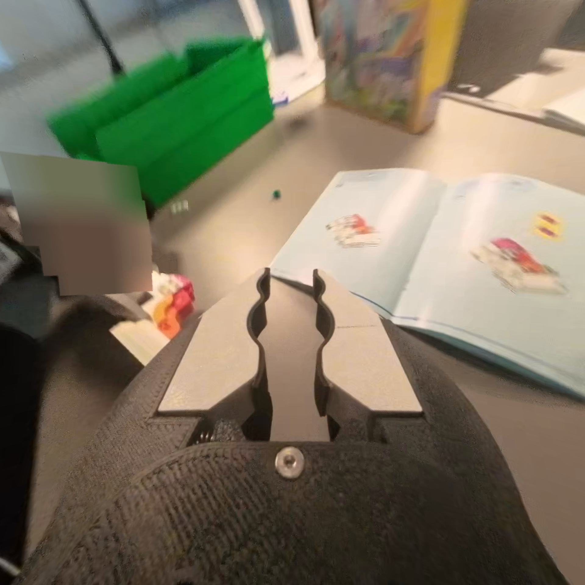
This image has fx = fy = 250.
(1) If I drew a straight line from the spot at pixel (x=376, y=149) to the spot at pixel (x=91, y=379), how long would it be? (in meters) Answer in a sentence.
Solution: The straight-line distance between the spot at pixel (x=376, y=149) and the spot at pixel (x=91, y=379) is 0.401 meters.
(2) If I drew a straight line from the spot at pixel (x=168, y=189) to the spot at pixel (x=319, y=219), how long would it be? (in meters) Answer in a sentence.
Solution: The straight-line distance between the spot at pixel (x=168, y=189) and the spot at pixel (x=319, y=219) is 0.231 meters.
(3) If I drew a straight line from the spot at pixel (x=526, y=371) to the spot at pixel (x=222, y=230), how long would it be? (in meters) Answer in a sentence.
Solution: The straight-line distance between the spot at pixel (x=526, y=371) and the spot at pixel (x=222, y=230) is 0.298 meters.
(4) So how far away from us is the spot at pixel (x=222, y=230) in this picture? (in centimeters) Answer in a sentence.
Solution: Seen from the camera, the spot at pixel (x=222, y=230) lies at a depth of 29.4 centimeters.
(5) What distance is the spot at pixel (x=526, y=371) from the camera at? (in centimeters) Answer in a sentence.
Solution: From the viewpoint of this photo, the spot at pixel (x=526, y=371) is 15.5 centimeters away.
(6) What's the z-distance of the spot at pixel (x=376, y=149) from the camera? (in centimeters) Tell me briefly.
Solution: The depth of the spot at pixel (x=376, y=149) is 31.6 centimeters.
